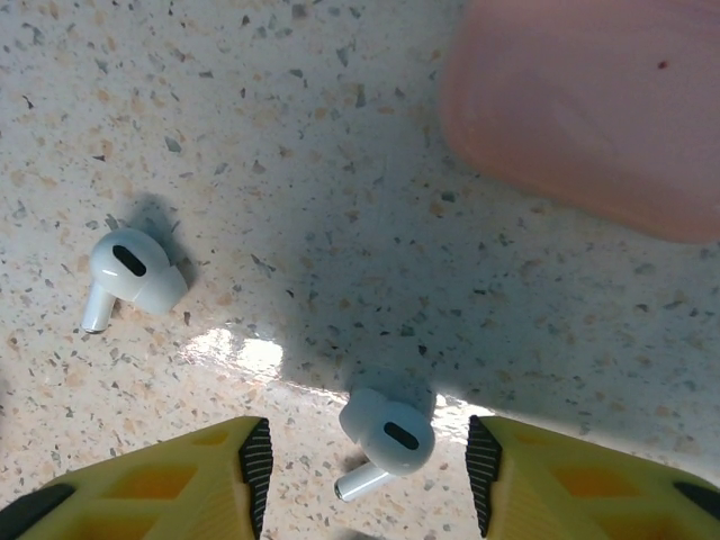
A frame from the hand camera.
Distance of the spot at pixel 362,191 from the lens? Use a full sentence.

The distance from the camera to the spot at pixel 362,191 comes out to 9.6 cm.

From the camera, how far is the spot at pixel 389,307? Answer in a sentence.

The distance from the camera to the spot at pixel 389,307 is 10.1 cm.

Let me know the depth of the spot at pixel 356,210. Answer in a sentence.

Measured from the camera, the spot at pixel 356,210 is 9.7 cm away.

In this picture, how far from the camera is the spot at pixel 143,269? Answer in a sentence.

The camera is separated from the spot at pixel 143,269 by 9.8 cm.

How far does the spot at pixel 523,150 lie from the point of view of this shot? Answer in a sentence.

In camera coordinates, the spot at pixel 523,150 has a depth of 8.4 cm.

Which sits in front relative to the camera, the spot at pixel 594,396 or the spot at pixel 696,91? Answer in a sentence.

Between the spot at pixel 594,396 and the spot at pixel 696,91, the lens is nearest to the spot at pixel 696,91.

